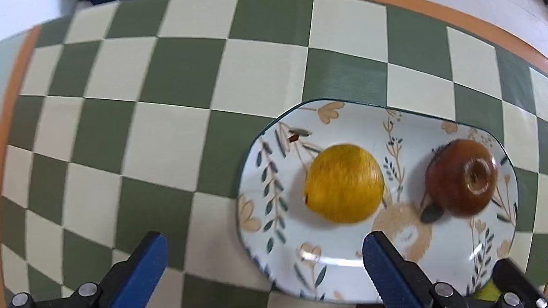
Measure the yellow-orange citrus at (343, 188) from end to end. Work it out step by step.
True size: about 5.7 cm
Edges: (327, 220), (363, 149)
Size in the image = sqrt((363 - 327)^2 + (220 - 149)^2) = 80 px
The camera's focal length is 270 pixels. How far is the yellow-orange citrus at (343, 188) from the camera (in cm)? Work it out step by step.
Distance = focal length * true size / size in the image = 270 * 5.7 / 80 = 19.2 cm
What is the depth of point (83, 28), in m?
0.279
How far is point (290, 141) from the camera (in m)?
0.227
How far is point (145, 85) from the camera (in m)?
0.258
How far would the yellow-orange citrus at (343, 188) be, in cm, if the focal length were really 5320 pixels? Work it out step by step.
Distance = focal length * true size / size in the image = 5320 * 5.7 / 80 = 379.1 cm
